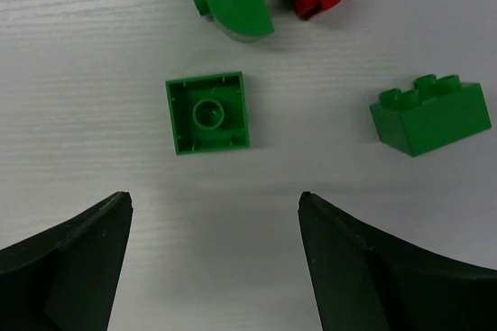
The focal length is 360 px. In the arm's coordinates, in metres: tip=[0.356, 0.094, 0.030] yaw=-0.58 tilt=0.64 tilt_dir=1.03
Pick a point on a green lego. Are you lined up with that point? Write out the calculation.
Green lego: at (442, 112)
Where the gripper would land, going straight down: (216, 181)
Error right in the image ≈ 0.088 m
Error up in the image ≈ 0.037 m
Image right, in the arm's axes = (cos(yaw), sin(yaw)) = (cos(-0.58), sin(-0.58)) = (0.836, -0.548)
Image up, in the arm's axes = (-sin(yaw), cos(yaw)) = (0.548, 0.836)
Move = error right · image right + error up · image up = 0.088 · (0.836, -0.548) + 0.037 · (0.548, 0.836) = (0.094, -0.017) m
Goal = tip + move = (0.356, 0.094) + (0.094, -0.017) = (0.450, 0.077) m
Distance to move = √(0.094² + (-0.017)²) = 0.096 m
Lined up (within 0.02 m)? 0.096 ≥ 0.02, so no
